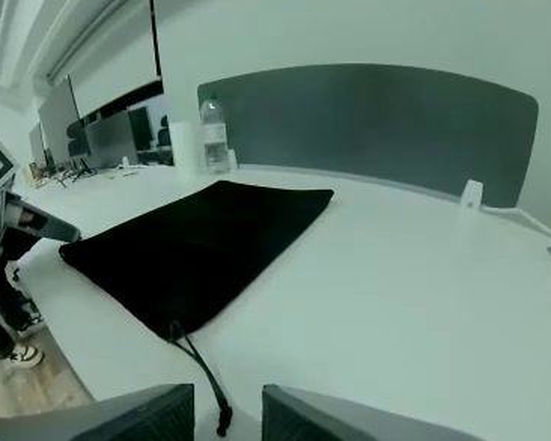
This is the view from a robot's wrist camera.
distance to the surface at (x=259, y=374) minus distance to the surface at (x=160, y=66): -87.3 cm.
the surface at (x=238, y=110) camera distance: 60.1 cm.
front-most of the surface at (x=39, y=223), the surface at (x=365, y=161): The surface at (x=39, y=223).
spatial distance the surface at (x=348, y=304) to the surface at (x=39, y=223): 34.5 cm.
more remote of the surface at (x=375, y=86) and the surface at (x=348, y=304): The surface at (x=375, y=86).
